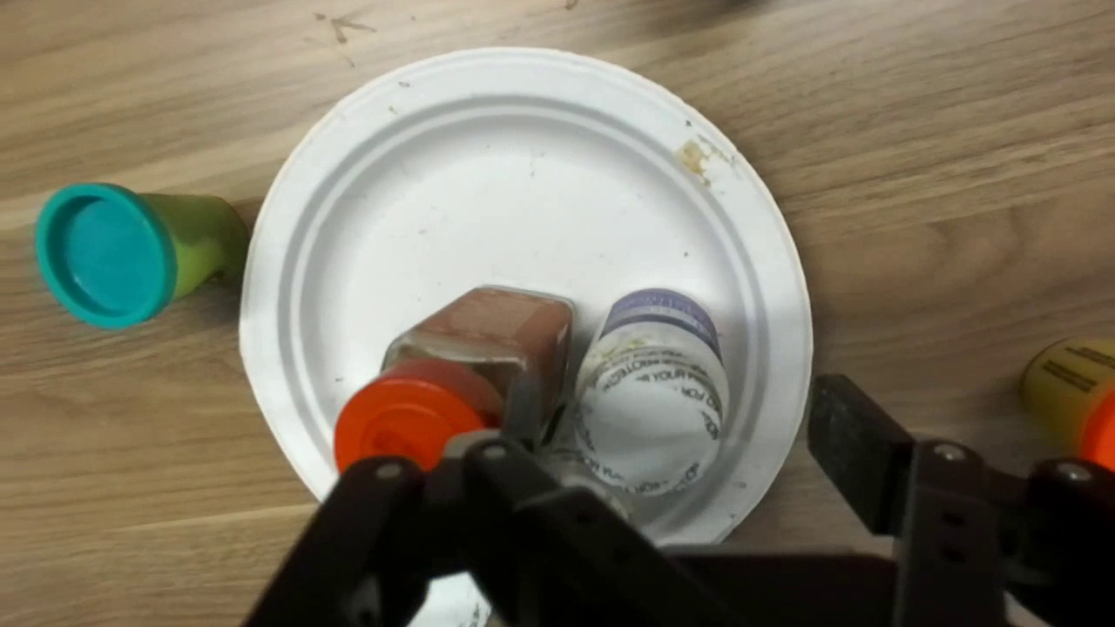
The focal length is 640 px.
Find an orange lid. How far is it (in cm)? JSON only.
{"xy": [431, 401], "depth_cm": 15.3}
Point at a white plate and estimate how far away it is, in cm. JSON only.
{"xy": [512, 168], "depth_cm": 24.0}
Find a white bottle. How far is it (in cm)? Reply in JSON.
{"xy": [652, 380], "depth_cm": 16.5}
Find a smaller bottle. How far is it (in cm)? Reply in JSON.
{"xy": [497, 332], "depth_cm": 19.6}
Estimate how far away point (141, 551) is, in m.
0.325
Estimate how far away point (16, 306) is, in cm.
29.9
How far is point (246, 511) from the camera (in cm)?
30.7
